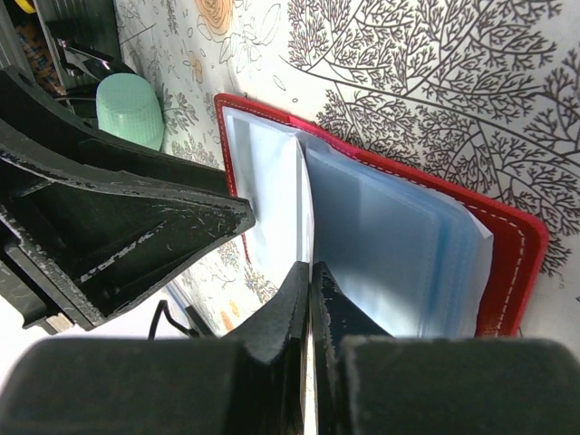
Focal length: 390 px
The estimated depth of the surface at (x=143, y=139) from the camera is 29.2 centimetres.
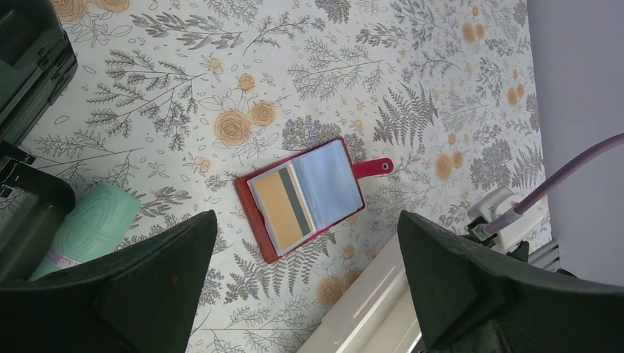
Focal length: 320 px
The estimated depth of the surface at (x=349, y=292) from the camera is 41.1 centimetres.
